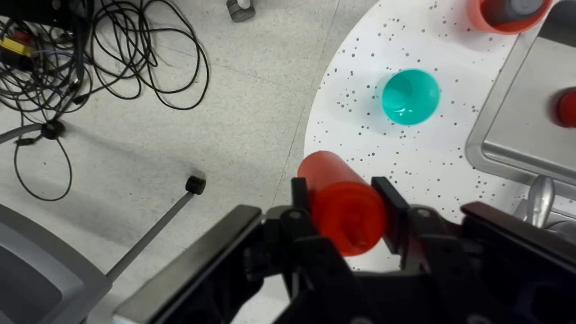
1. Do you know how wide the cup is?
Maybe 1.9 inches.
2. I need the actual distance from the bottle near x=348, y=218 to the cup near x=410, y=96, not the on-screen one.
Looks like 7.4 inches.
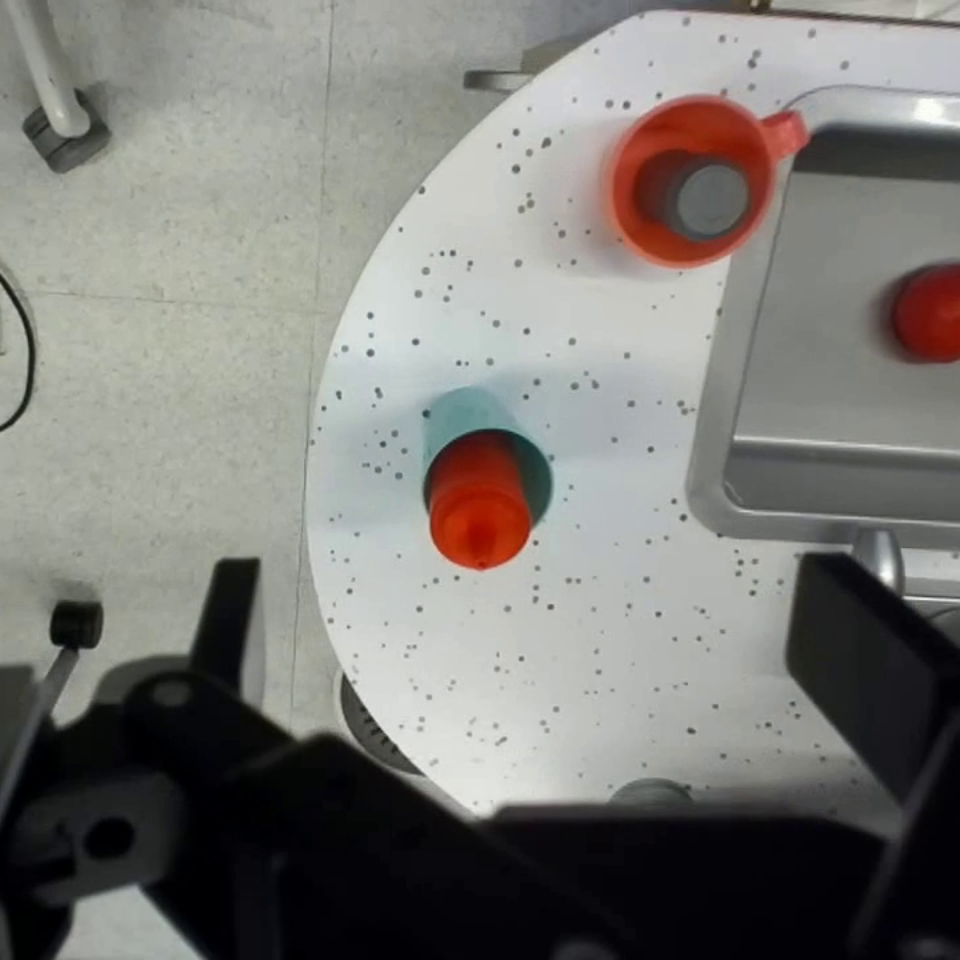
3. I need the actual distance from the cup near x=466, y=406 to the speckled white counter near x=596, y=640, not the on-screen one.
Looks like 5.5 inches.
